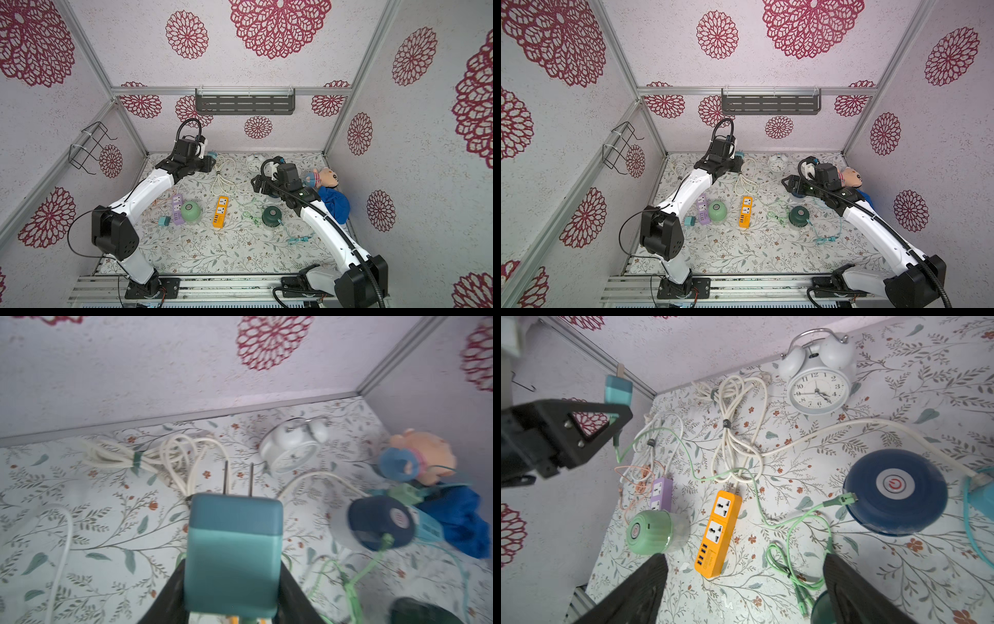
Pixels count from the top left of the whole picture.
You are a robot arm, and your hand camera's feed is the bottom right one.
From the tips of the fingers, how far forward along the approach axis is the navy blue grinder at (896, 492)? 8.0 centimetres
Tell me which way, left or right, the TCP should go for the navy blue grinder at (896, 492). right
